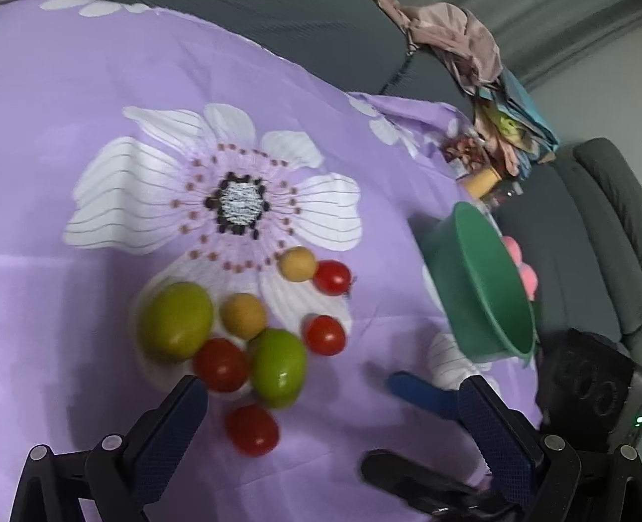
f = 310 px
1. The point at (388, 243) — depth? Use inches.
11
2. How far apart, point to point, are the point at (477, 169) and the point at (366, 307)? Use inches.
24
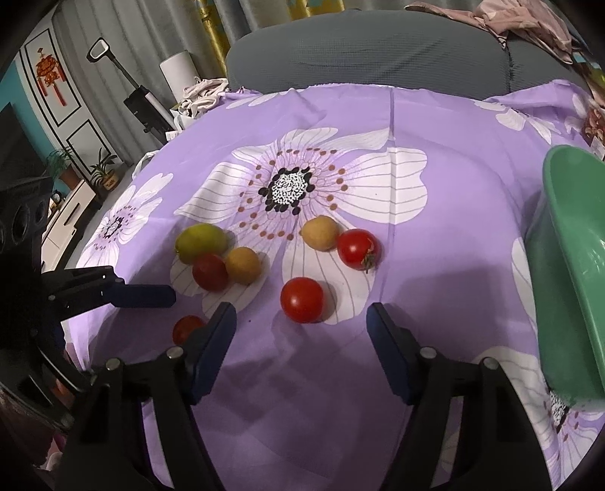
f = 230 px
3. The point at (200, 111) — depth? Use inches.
22
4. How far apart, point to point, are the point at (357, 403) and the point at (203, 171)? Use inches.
12
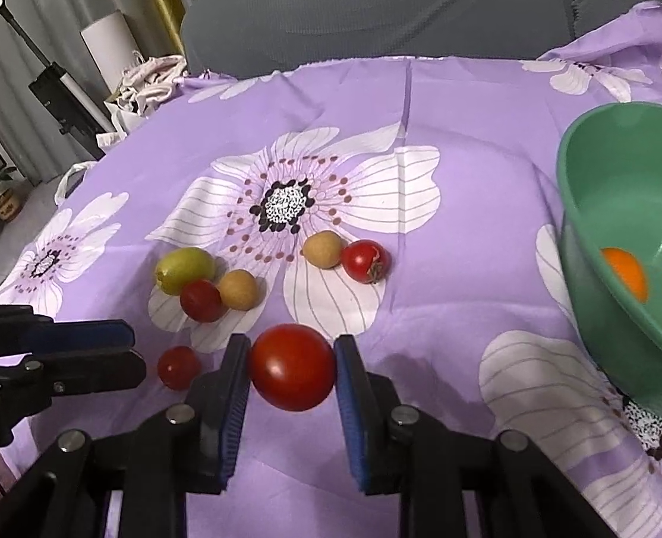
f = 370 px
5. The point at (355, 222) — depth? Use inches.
10
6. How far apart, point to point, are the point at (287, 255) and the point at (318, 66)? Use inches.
17
